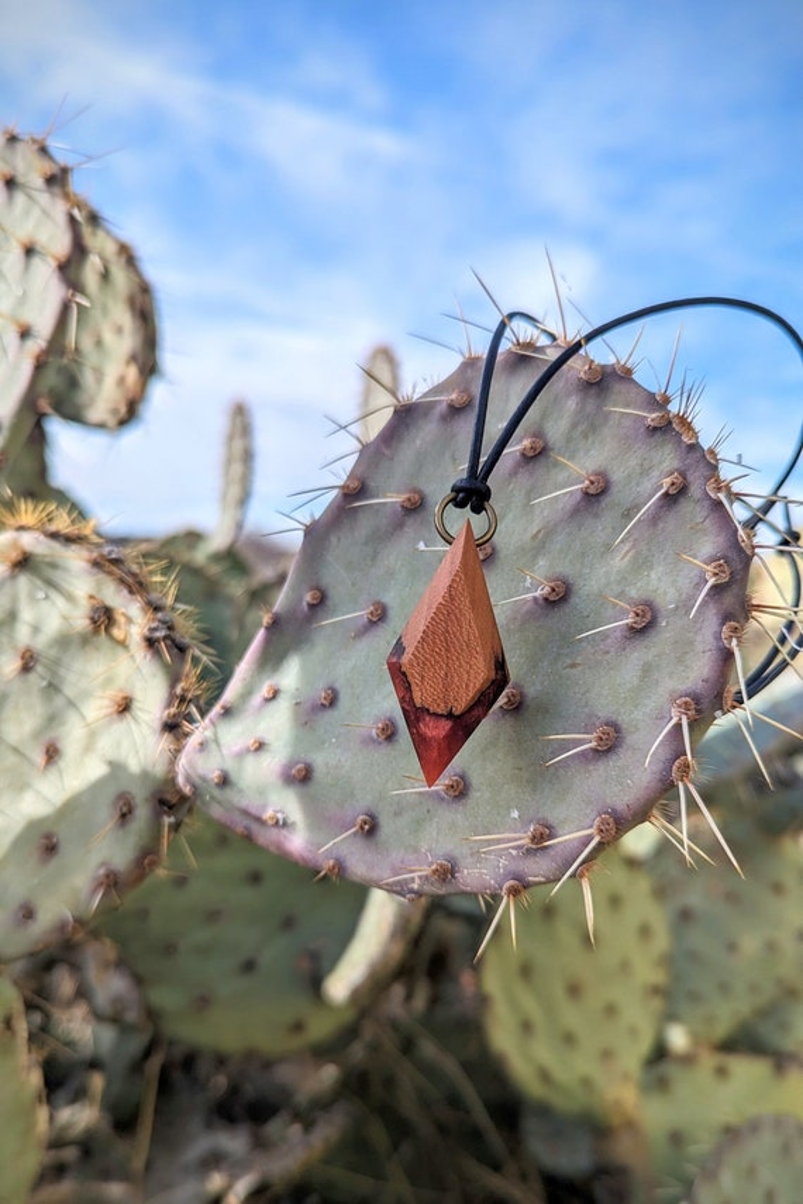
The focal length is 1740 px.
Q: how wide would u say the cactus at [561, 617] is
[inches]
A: Something like 3.2 inches.
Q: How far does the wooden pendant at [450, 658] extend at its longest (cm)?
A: It measures roughly 4.5 centimetres.
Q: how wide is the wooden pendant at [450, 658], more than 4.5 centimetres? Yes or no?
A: No
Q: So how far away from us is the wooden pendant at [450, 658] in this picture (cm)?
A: Its depth is about 29.0 centimetres.
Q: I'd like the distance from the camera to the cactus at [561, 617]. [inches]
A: I'd estimate 12.2 inches.
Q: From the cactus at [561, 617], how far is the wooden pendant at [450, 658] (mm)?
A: ~30 millimetres
